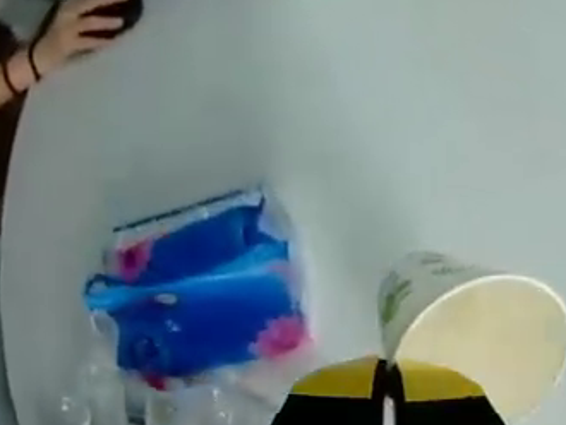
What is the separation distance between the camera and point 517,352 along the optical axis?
101mm

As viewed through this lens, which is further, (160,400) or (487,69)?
(487,69)

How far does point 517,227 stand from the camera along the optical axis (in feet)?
0.650

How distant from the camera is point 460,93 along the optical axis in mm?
241

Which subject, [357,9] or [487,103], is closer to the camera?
[487,103]

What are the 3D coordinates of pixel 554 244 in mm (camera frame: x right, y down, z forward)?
(173, 23, 188)

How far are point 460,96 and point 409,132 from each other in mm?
55

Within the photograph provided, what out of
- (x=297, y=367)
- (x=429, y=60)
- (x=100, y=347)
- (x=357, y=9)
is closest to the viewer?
(x=297, y=367)

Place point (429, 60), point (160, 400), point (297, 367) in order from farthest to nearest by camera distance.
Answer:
point (429, 60)
point (297, 367)
point (160, 400)

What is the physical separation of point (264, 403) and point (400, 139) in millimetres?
191

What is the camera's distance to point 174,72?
0.306m

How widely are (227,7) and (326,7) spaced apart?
0.104m

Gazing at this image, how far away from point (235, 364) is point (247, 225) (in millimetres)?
84

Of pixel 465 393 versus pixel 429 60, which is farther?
pixel 429 60

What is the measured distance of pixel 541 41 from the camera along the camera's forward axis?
0.807 feet

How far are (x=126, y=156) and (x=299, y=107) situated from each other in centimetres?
14.8

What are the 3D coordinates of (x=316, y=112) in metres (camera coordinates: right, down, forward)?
(0.023, -0.073, 0.258)

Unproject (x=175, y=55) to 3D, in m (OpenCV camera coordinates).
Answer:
(-0.109, -0.144, 0.315)

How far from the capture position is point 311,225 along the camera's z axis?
0.749ft

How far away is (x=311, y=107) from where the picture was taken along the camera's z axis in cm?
26.1

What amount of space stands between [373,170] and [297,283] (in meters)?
0.092

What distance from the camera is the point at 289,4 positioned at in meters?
0.313

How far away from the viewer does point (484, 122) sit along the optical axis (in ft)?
0.750
